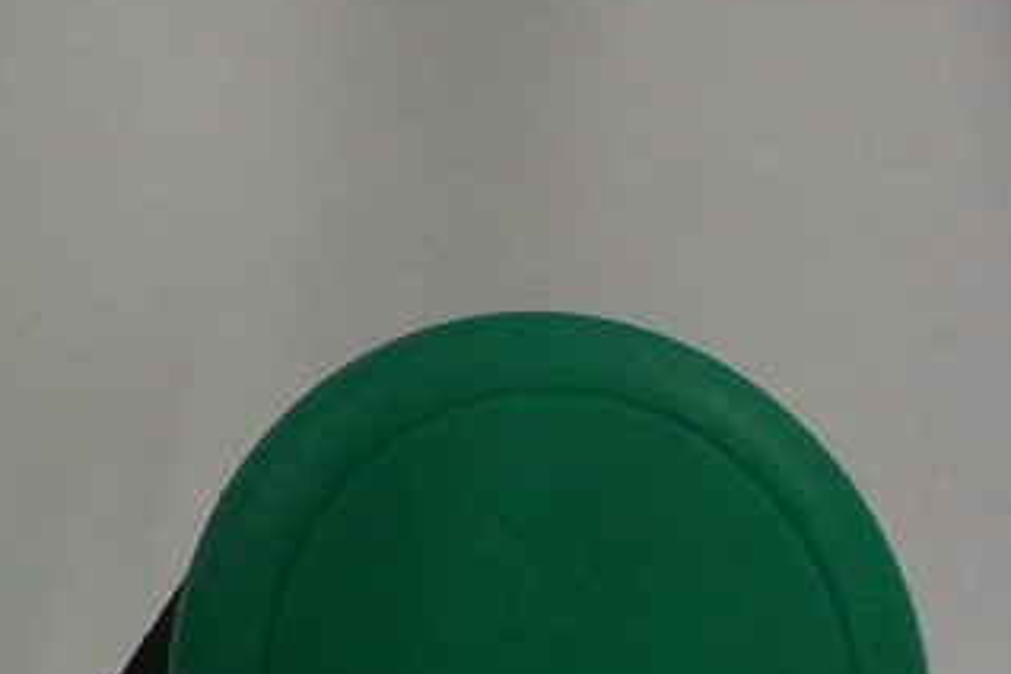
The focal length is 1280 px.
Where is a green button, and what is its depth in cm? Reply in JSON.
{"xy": [548, 659], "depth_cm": 6.3}
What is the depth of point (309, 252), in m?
0.34
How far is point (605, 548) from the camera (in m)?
0.07
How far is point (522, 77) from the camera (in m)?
0.39
